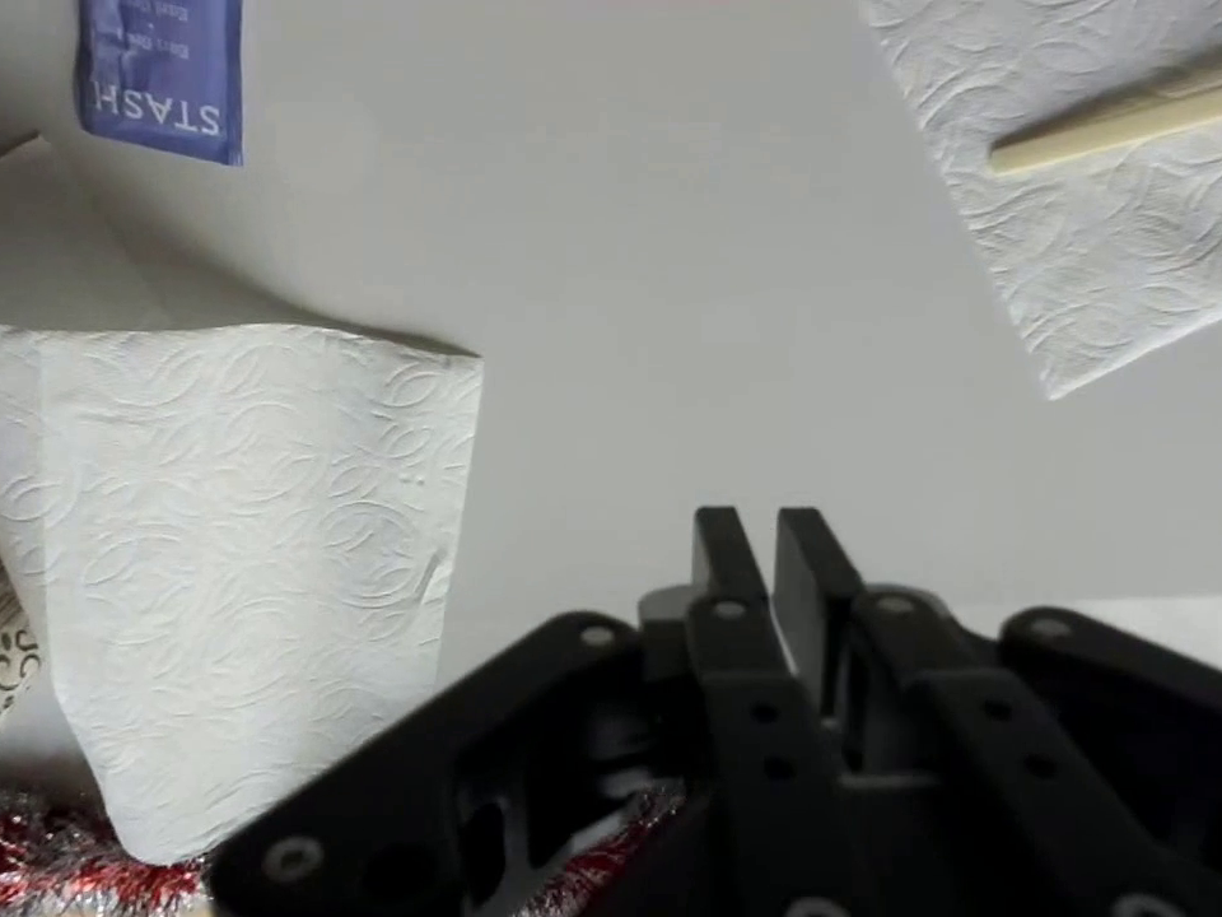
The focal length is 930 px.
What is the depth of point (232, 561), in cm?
42.8
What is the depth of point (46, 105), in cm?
36.8
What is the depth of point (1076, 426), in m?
0.400
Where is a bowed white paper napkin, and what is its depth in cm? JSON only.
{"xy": [237, 536], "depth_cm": 42.3}
